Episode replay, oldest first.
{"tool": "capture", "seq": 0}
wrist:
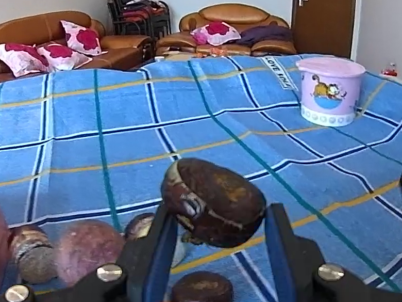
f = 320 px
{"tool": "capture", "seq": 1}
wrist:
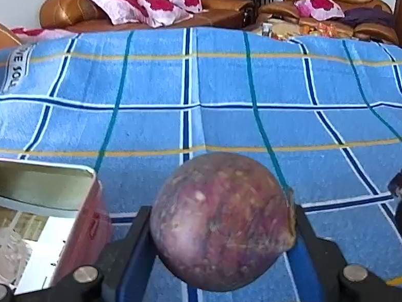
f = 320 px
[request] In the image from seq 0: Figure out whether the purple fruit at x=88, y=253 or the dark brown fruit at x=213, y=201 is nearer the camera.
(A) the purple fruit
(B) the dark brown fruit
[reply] (B) the dark brown fruit
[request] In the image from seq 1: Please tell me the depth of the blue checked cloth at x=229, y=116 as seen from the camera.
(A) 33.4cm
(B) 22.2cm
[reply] (A) 33.4cm
